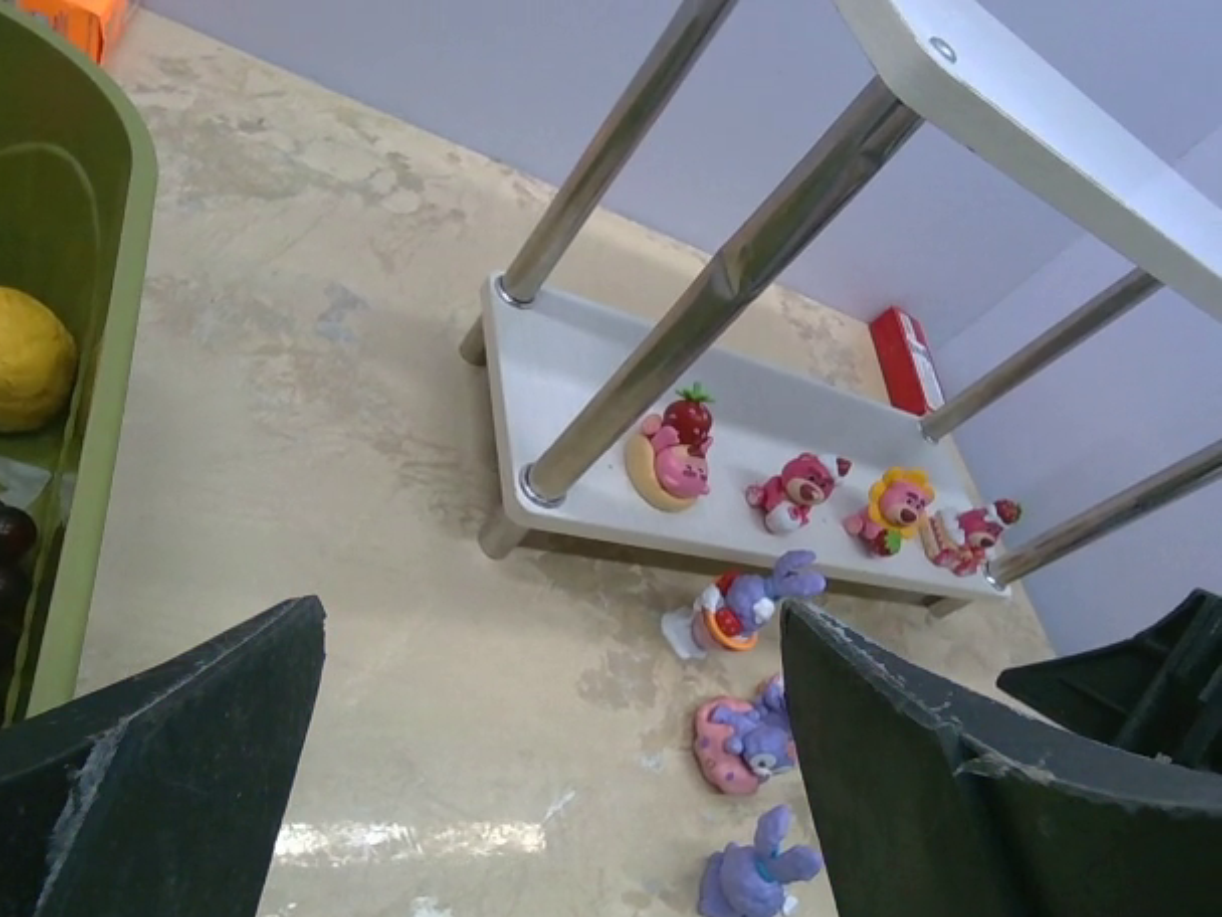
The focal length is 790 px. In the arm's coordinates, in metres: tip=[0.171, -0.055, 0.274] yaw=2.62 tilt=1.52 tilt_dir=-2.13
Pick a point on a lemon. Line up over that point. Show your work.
Lemon: pixel (5, 352)
Going straight down, the gripper lands at: (246, 884)
Offset right in the image ≈ -0.155 m
Offset up in the image ≈ 0.167 m
Image right, in the arm's axes = (cos(yaw), sin(yaw)) = (cos(2.62), sin(2.62)) = (-0.867, 0.498)
Image up, in the arm's axes = (-sin(yaw), cos(yaw)) = (-0.498, -0.867)
Move = offset right × image right + offset up × image up = -0.155 × (-0.867, 0.498) + 0.167 × (-0.498, -0.867) = (0.051, -0.222) m
Goal = tip + move = (0.171, -0.055) + (0.051, -0.222) = (0.222, -0.277) m
Length of the move = √(0.051² + (-0.222)²) = 0.228 m
Lined up already (within 0.02 m)? 0.228 ≥ 0.02, so no
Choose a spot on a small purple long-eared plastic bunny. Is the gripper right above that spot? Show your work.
Small purple long-eared plastic bunny: pixel (746, 875)
Going straight down, the gripper lands at: (246, 884)
Offset right in the image ≈ 0.240 m
Offset up in the image ≈ 0.020 m
Image right, in the arm's axes = (cos(yaw), sin(yaw)) = (cos(2.62), sin(2.62)) = (-0.867, 0.498)
Image up, in the arm's axes = (-sin(yaw), cos(yaw)) = (-0.498, -0.867)
Move = offset right × image right + offset up × image up = 0.240 × (-0.867, 0.498) + 0.020 × (-0.498, -0.867) = (-0.218, 0.102) m
Goal = tip + move = (0.171, -0.055) + (-0.218, 0.102) = (-0.047, 0.047) m
Length of the move = √((-0.218)² + 0.102²) = 0.241 m
Lined up (within 0.02 m)? 0.241 ≥ 0.02, so no
